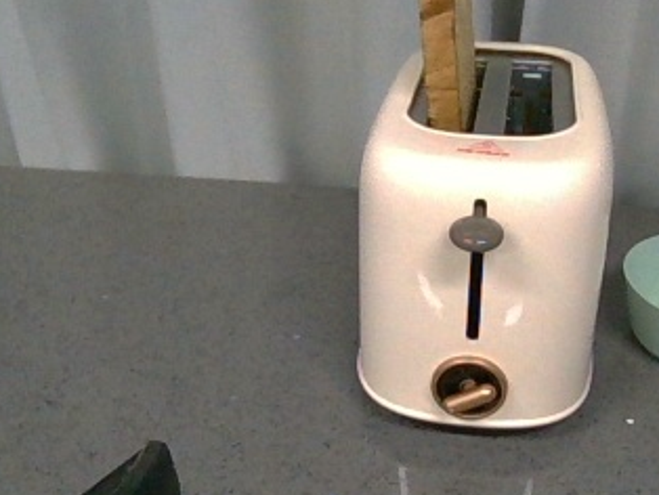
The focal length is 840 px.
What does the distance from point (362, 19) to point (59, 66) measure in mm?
266

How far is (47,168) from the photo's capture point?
0.819m

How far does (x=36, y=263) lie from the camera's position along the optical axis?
653 millimetres

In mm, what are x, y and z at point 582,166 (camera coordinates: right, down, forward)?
(117, -38, 381)

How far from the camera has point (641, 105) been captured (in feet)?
2.216

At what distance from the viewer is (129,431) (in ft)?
1.555

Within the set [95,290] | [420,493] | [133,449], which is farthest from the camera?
[95,290]

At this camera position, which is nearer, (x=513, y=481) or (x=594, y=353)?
(x=513, y=481)

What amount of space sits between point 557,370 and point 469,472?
7.1cm

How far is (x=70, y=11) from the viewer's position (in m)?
0.735

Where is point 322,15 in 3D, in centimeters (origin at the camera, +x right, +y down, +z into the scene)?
(-0.4, -18.7, 69.5)

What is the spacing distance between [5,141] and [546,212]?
0.599 meters

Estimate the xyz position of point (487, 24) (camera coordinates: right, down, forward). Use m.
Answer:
(0.123, -0.172, 0.648)

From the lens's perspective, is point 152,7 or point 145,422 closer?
point 145,422

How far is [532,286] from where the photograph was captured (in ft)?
1.278

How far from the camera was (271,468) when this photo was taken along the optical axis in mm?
439

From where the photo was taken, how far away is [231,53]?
2.326 feet

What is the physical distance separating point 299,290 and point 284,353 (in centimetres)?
7.8

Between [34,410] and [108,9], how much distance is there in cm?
37.7

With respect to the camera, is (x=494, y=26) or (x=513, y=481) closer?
(x=513, y=481)

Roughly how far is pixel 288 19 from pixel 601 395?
15.88 inches

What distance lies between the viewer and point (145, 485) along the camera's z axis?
0.302ft

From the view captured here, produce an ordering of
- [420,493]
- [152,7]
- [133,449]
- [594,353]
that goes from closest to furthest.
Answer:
[420,493], [133,449], [594,353], [152,7]
